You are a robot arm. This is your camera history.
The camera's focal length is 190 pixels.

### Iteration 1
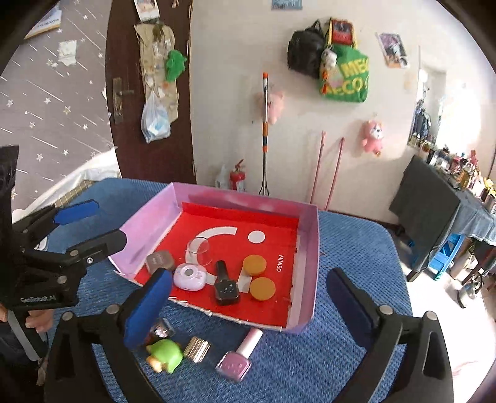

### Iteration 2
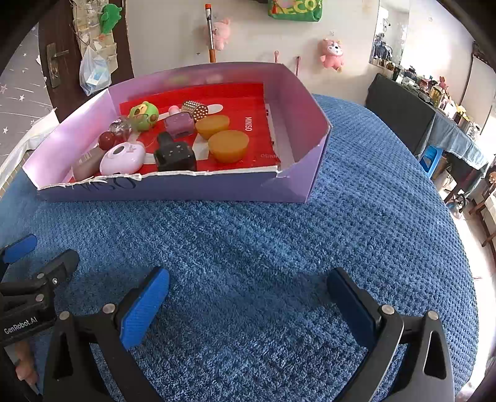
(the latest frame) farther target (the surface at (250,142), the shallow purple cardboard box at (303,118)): The surface at (250,142).
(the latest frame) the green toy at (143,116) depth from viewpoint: 7.7 in.
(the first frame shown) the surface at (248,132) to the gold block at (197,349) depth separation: 46.2 in.
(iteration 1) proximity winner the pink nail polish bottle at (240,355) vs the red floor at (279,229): The pink nail polish bottle.
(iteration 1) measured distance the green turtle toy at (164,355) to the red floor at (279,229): 11.8 in.
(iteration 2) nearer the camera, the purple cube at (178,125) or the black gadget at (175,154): The black gadget.
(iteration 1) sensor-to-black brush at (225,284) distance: 10.4 in.
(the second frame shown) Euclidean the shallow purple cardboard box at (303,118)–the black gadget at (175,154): 4.5 in.
